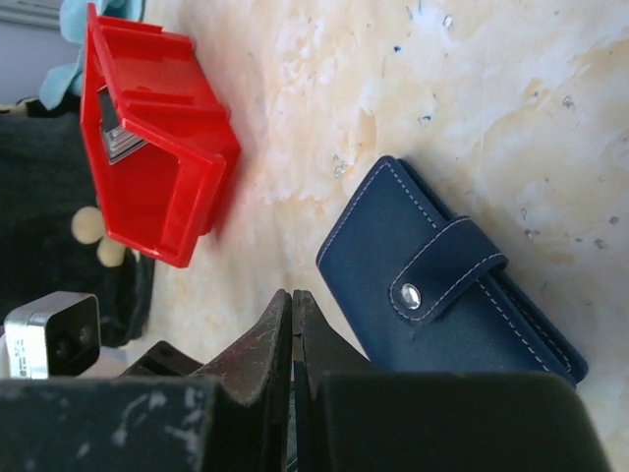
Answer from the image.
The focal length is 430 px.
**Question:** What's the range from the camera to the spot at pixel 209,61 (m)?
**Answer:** 0.333 metres

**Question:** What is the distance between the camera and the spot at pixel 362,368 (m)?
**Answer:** 0.079 metres

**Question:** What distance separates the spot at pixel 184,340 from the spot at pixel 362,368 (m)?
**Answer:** 0.415 metres

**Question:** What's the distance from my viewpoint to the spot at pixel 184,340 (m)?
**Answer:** 0.456 metres

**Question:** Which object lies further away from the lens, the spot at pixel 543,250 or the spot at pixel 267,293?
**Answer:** The spot at pixel 267,293

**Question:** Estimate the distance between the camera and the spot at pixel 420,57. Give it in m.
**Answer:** 0.170 metres

